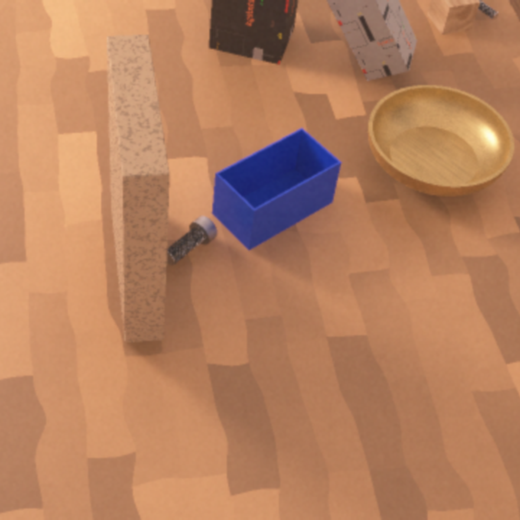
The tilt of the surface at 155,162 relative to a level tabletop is 0 degrees.
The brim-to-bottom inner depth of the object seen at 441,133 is 32 mm.
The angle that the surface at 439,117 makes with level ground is 35 degrees.
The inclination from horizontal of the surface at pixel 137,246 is 90 degrees.
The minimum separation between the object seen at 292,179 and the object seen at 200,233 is 17 mm.
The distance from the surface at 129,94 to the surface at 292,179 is 278 mm.
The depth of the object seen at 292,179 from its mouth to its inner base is 53 mm.
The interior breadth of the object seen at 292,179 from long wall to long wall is 52 mm.
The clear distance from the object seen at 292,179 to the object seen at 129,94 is 61 mm.
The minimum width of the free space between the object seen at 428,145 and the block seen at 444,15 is 138 mm.
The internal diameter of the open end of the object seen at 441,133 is 135 mm.
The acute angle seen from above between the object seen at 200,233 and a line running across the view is 50 degrees.
